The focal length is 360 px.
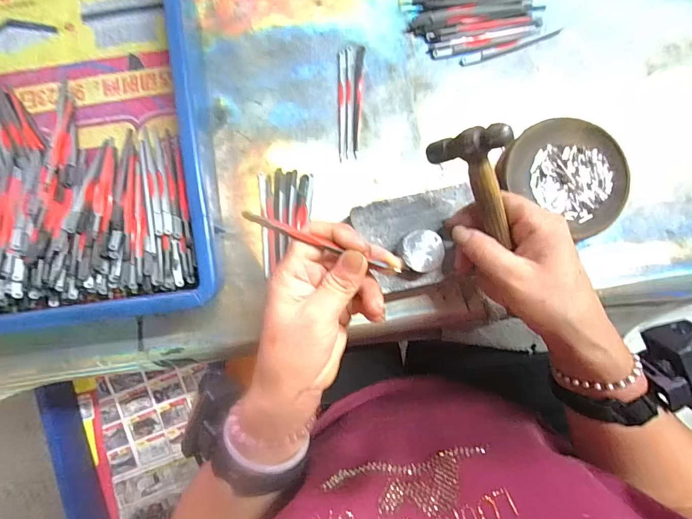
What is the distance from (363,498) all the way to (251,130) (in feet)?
1.084

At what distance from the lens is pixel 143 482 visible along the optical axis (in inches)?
24.71

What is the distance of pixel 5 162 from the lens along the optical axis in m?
0.341

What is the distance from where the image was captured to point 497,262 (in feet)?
0.830

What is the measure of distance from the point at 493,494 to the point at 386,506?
0.228 ft

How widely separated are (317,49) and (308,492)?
0.389m

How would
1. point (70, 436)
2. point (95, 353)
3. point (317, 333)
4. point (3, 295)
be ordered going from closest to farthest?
1. point (317, 333)
2. point (3, 295)
3. point (95, 353)
4. point (70, 436)

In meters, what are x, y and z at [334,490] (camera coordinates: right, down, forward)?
(-0.008, 0.164, 0.259)

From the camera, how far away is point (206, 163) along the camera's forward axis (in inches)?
13.95

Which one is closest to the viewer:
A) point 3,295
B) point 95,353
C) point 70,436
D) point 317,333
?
point 317,333

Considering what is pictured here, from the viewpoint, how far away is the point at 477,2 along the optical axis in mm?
345

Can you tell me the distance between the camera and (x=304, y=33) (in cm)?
36.3

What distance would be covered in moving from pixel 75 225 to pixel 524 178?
0.405 meters

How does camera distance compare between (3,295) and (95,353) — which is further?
(95,353)

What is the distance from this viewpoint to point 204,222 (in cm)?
28.6

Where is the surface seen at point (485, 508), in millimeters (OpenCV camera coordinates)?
(86, 154, 225)

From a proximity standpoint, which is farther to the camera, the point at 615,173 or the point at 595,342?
the point at 615,173

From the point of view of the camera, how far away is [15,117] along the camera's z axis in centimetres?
35.5

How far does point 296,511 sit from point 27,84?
1.509 feet

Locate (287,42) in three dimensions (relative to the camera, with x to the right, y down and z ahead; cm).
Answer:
(-5.8, -21.7, 36.3)

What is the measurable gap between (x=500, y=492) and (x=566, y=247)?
0.163 m

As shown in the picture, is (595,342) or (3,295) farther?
(3,295)

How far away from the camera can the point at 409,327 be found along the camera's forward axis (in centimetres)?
36.2
